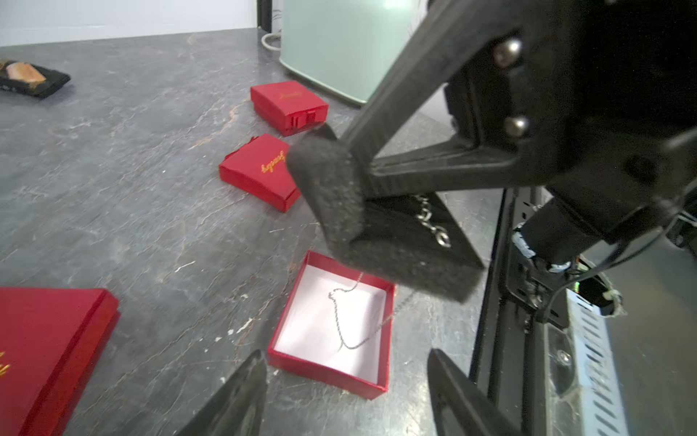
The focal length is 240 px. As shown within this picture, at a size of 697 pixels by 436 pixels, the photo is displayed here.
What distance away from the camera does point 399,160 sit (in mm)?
95

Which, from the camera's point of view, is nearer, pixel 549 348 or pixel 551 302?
pixel 549 348

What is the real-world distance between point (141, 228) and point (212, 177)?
0.087m

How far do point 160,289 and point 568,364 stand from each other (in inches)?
14.52

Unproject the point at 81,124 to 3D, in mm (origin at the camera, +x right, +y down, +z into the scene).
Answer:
(-311, -105, 286)

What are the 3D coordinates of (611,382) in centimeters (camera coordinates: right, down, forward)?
(25.3, 14.4, 23.2)

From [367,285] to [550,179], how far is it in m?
0.178

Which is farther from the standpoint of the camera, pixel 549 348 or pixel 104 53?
pixel 104 53

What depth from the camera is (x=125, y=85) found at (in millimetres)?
354

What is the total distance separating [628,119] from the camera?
6.4cm

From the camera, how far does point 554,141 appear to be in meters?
0.078

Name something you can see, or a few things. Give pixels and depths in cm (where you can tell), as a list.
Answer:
- open red jewelry box (327, 373): 16.7 cm
- thin silvery necklace (336, 321)

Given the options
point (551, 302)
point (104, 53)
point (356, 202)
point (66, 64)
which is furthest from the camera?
point (104, 53)

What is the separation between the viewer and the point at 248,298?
0.206 meters

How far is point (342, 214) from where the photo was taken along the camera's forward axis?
7.3 centimetres

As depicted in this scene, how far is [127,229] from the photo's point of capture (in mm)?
219

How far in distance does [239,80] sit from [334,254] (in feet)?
1.580

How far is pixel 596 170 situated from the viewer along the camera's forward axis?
75mm
